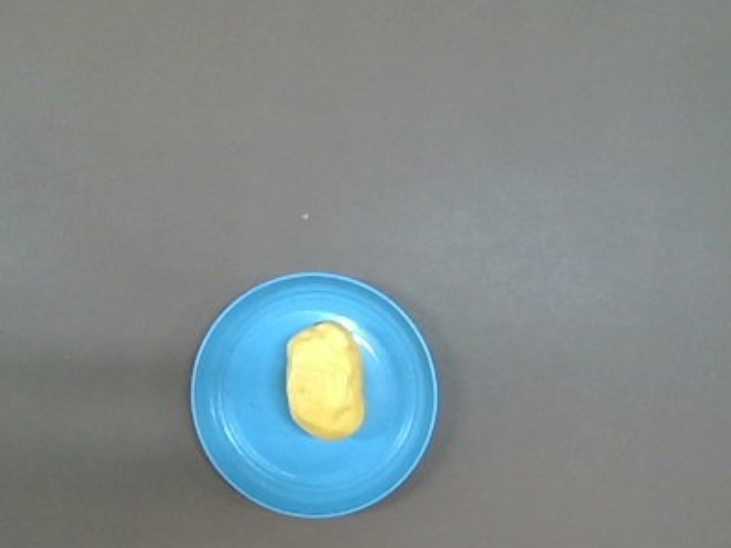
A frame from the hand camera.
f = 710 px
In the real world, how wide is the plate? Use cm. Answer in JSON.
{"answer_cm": 19.8}
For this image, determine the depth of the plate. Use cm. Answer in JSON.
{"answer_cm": 58.9}
